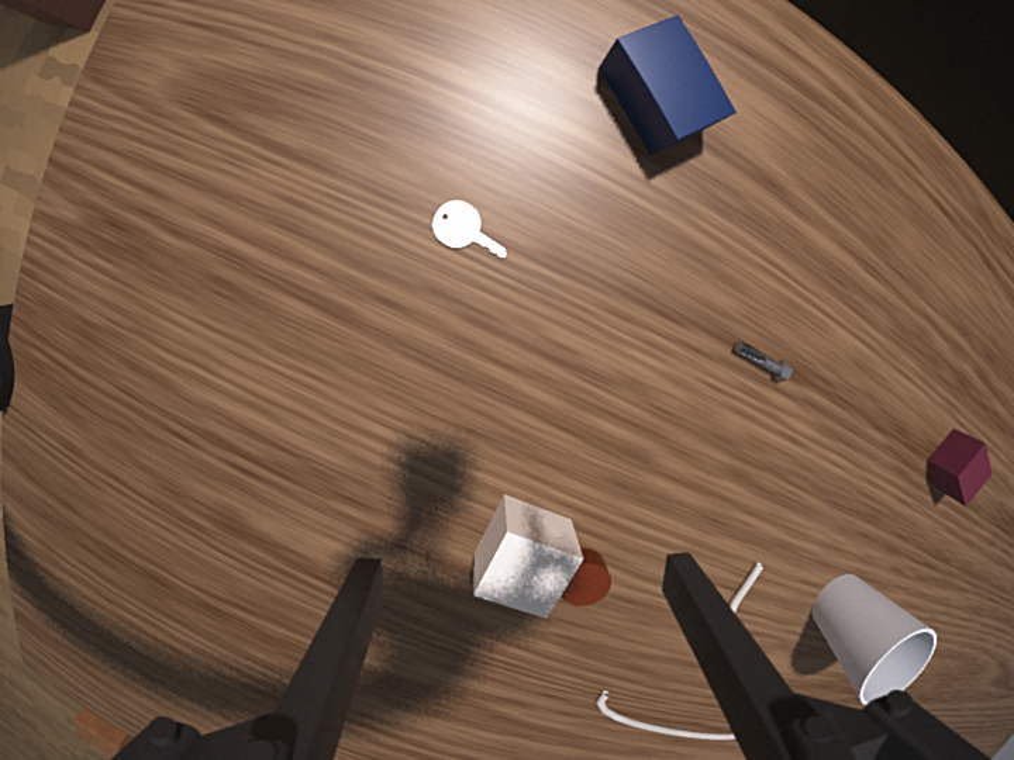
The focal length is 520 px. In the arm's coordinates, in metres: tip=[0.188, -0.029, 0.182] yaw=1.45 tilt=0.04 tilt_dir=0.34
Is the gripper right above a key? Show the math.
Key: at (462, 227)
Going straight down, the gripper lands at: (499, 372)
Error right in the image ≈ -0.021 m
Error up in the image ≈ 0.084 m
Image right, in the arm's axes = (cos(yaw), sin(yaw)) = (cos(1.45), sin(1.45)) = (0.121, 0.993)
Image up, in the arm's axes = (-sin(yaw), cos(yaw)) = (-0.993, 0.121)
Move = error right × image right + error up × image up = -0.021 × (0.121, 0.993) + 0.084 × (-0.993, 0.121) = (-0.086, -0.011) m
Target = tip + move = (0.188, -0.029) + (-0.086, -0.011) = (0.102, -0.040) m
Distance to move = √((-0.086)² + (-0.011)²) = 0.087 m
Lined up (within 0.02 m)? 0.087 ≥ 0.02, so no
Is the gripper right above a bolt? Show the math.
Bolt: at (765, 361)
Going straight down, the gripper lands at: (499, 372)
Error right in the image ≈ 0.166 m
Error up in the image ≈ 0.010 m
Image right, in the arm's axes = (cos(yaw), sin(yaw)) = (cos(1.45), sin(1.45)) = (0.121, 0.993)
Image up, in the arm's axes = (-sin(yaw), cos(yaw)) = (-0.993, 0.121)
Move = error right × image right + error up × image up = 0.166 × (0.121, 0.993) + 0.010 × (-0.993, 0.121) = (0.010, 0.166) m
Target = tip + move = (0.188, -0.029) + (0.010, 0.166) = (0.198, 0.137) m
Distance to move = √(0.010² + 0.166²) = 0.166 m
Lined up (within 0.02 m)? 0.166 ≥ 0.02, so no
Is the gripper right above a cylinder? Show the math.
Cylinder: at (587, 580)
Going straight down, the gripper lands at: (499, 372)
Error right in the image ≈ 0.056 m
Error up in the image ≈ -0.133 m
Image right, in the arm's axes = (cos(yaw), sin(yaw)) = (cos(1.45), sin(1.45)) = (0.121, 0.993)
Image up, in the arm's axes = (-sin(yaw), cos(yaw)) = (-0.993, 0.121)
Move = error right × image right + error up × image up = 0.056 × (0.121, 0.993) + (-0.133) × (-0.993, 0.121) = (0.139, 0.040) m
Target = tip + move = (0.188, -0.029) + (0.139, 0.040) = (0.327, 0.011) m
Distance to move = √(0.139² + 0.040²) = 0.145 m
Lined up (within 0.02 m)? 0.145 ≥ 0.02, so no
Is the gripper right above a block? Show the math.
Block: at (665, 83)
Going straight down, the gripper lands at: (499, 372)
Error right in the image ≈ 0.080 m
Error up in the image ≈ 0.161 m
Image right, in the arm's axes = (cos(yaw), sin(yaw)) = (cos(1.45), sin(1.45)) = (0.121, 0.993)
Image up, in the arm's axes = (-sin(yaw), cos(yaw)) = (-0.993, 0.121)
Move = error right × image right + error up × image up = 0.080 × (0.121, 0.993) + 0.161 × (-0.993, 0.121) = (-0.150, 0.099) m
Target = tip + move = (0.188, -0.029) + (-0.150, 0.099) = (0.038, 0.070) m
Distance to move = √((-0.150)² + 0.099²) = 0.180 m
Lined up (within 0.02 m)? 0.180 ≥ 0.02, so no
